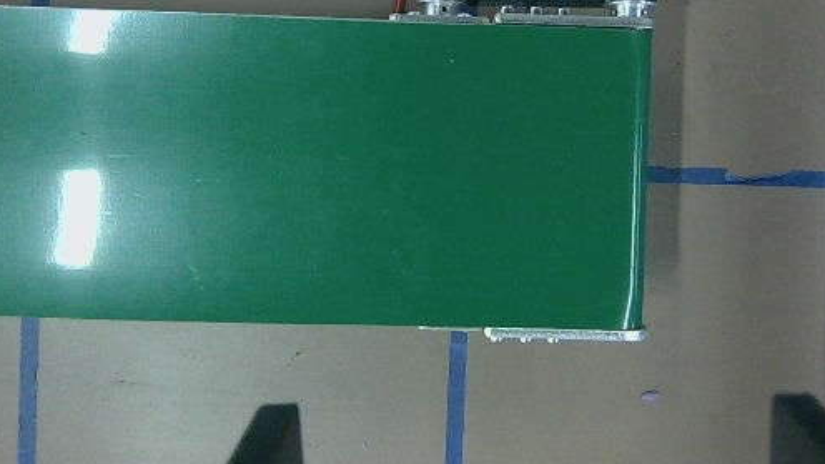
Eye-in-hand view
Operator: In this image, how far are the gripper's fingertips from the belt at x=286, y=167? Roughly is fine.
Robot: 0.24 meters
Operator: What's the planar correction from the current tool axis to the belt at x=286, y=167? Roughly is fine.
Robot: 0.10 meters left / 0.02 meters up
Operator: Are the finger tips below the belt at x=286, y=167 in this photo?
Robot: yes
